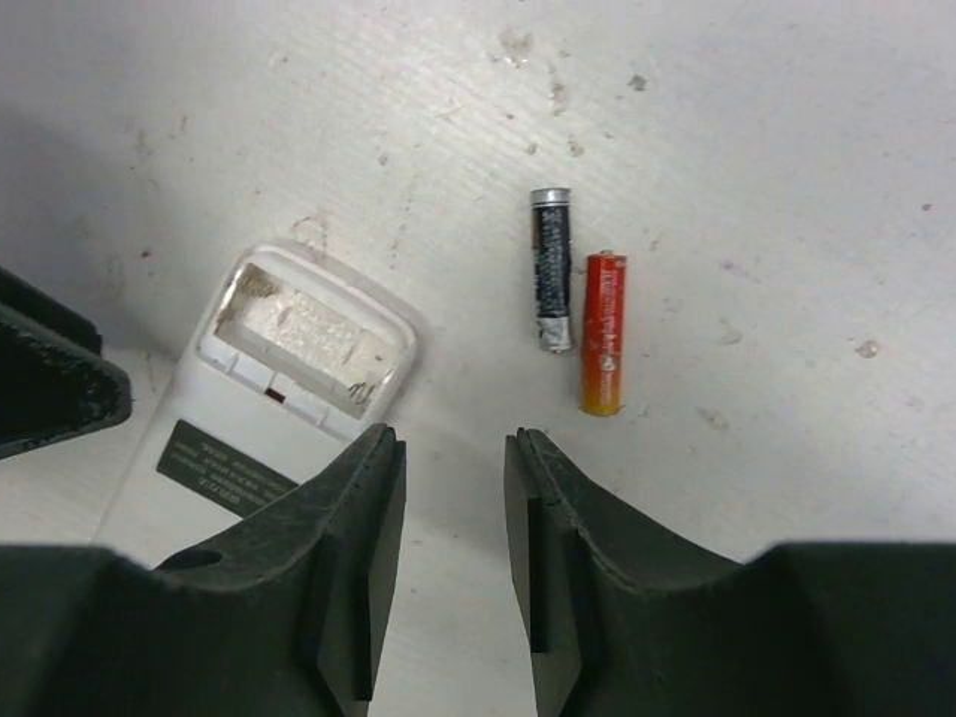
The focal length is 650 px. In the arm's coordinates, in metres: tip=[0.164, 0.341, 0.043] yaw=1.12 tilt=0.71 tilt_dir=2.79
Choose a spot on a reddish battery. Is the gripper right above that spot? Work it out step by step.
Reddish battery: at (604, 290)
Spot straight below the gripper: (465, 400)
Offset right in the picture ~ 0.037 m
Offset up in the picture ~ 0.032 m
Picture right, in the arm's axes = (cos(yaw), sin(yaw)) = (cos(1.12), sin(1.12)) = (0.436, 0.900)
Picture up, in the arm's axes = (-sin(yaw), cos(yaw)) = (-0.900, 0.436)
Move = offset right * picture right + offset up * picture up = 0.037 * (0.436, 0.900) + 0.032 * (-0.900, 0.436) = (-0.013, 0.047) m
New position = tip + move = (0.164, 0.341) + (-0.013, 0.047) = (0.151, 0.388) m
Distance to move = sqrt((-0.013)**2 + 0.047**2) = 0.049 m
Lined up (within 0.02 m)? 0.049 >= 0.02, so no
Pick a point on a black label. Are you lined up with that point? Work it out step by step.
Black label: at (203, 463)
Spot straight below the gripper: (465, 400)
Offset right in the picture ~ -0.069 m
Offset up in the picture ~ -0.013 m
Picture right, in the arm's axes = (cos(yaw), sin(yaw)) = (cos(1.12), sin(1.12)) = (0.436, 0.900)
Picture up, in the arm's axes = (-sin(yaw), cos(yaw)) = (-0.900, 0.436)
Move = offset right * picture right + offset up * picture up = -0.069 * (0.436, 0.900) + (-0.013) * (-0.900, 0.436) = (-0.018, -0.068) m
New position = tip + move = (0.164, 0.341) + (-0.018, -0.068) = (0.146, 0.273) m
Distance to move = sqrt((-0.018)**2 + (-0.068)**2) = 0.070 m
Lined up (within 0.02 m)? 0.070 >= 0.02, so no
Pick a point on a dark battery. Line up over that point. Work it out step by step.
Dark battery: at (551, 200)
Spot straight below the gripper: (465, 400)
Offset right in the picture ~ 0.022 m
Offset up in the picture ~ 0.055 m
Picture right, in the arm's axes = (cos(yaw), sin(yaw)) = (cos(1.12), sin(1.12)) = (0.436, 0.900)
Picture up, in the arm's axes = (-sin(yaw), cos(yaw)) = (-0.900, 0.436)
Move = offset right * picture right + offset up * picture up = 0.022 * (0.436, 0.900) + 0.055 * (-0.900, 0.436) = (-0.040, 0.044) m
New position = tip + move = (0.164, 0.341) + (-0.040, 0.044) = (0.124, 0.385) m
Distance to move = sqrt((-0.040)**2 + 0.044**2) = 0.059 m
Lined up before the move (within 0.02 m)? 0.059 >= 0.02, so no
